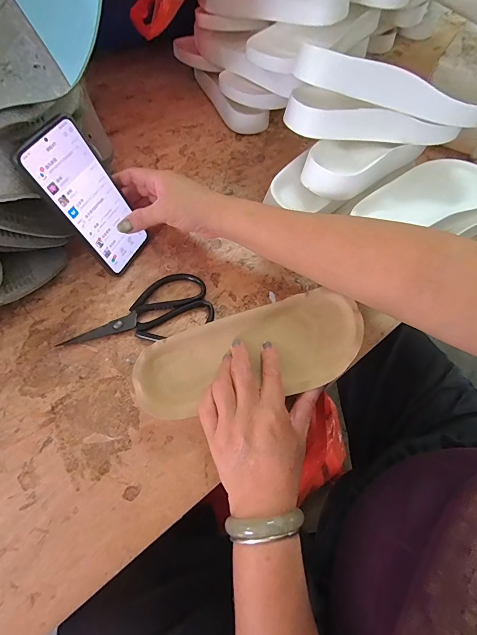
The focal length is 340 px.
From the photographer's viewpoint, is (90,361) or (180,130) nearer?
(90,361)

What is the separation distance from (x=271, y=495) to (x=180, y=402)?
0.115 m

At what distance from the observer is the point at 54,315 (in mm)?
401

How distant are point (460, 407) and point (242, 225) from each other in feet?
1.352

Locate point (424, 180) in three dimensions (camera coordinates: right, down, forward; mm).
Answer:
(248, -183, 459)

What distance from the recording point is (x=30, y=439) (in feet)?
1.105

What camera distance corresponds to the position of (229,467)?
306 millimetres

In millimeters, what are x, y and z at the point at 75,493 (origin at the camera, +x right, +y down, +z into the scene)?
(-150, 162, 317)

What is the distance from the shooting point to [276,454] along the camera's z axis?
0.981ft

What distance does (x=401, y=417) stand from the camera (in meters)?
0.503

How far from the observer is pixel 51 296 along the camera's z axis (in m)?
0.412

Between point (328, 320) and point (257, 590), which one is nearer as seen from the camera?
point (257, 590)

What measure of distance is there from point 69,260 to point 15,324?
97 millimetres

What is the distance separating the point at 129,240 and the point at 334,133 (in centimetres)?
28.4

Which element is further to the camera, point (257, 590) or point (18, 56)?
point (18, 56)

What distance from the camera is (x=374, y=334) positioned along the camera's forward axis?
0.408m

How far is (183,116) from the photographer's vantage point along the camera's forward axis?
0.579m

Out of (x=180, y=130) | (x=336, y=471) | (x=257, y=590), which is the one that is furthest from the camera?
(x=336, y=471)

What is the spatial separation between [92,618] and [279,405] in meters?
0.326

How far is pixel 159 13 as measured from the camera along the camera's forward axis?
0.479 meters

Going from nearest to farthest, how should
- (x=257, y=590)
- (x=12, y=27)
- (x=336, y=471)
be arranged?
(x=257, y=590), (x=12, y=27), (x=336, y=471)

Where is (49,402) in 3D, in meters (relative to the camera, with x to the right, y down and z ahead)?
(-0.195, 0.087, 0.354)

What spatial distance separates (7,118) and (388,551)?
0.540 meters
